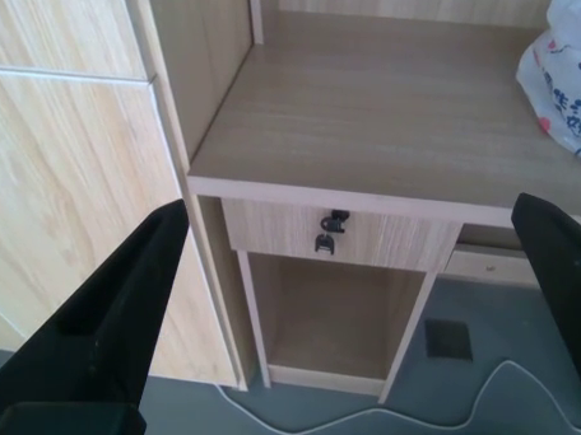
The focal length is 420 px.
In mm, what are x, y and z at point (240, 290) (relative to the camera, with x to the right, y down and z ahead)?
(-85, 124, 701)

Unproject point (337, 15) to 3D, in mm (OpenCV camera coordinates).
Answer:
(76, -331, 697)

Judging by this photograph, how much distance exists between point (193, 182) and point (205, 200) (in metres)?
0.057

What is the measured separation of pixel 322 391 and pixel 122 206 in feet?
2.060

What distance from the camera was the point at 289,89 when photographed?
552mm

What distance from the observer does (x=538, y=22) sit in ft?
2.143

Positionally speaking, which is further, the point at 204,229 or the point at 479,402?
the point at 479,402

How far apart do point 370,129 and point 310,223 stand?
13.3cm

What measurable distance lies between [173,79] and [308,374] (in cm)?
65.2

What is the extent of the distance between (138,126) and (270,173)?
135 millimetres

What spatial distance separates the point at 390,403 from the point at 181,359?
451 mm

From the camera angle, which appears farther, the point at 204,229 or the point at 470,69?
the point at 470,69

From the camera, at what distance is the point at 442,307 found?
101.6 cm

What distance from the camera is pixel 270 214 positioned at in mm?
480

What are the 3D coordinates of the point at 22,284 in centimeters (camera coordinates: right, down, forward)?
(-41.7, 10.5, 66.6)

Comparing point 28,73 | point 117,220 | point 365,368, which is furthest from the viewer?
point 365,368

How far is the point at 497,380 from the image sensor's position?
90.6 centimetres

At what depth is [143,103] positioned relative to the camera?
0.387 metres

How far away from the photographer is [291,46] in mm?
626

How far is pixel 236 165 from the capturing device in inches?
17.81

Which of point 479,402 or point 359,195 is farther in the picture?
point 479,402

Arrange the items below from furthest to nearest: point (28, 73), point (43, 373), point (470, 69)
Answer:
1. point (470, 69)
2. point (28, 73)
3. point (43, 373)

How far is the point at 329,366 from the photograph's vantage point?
83.7cm
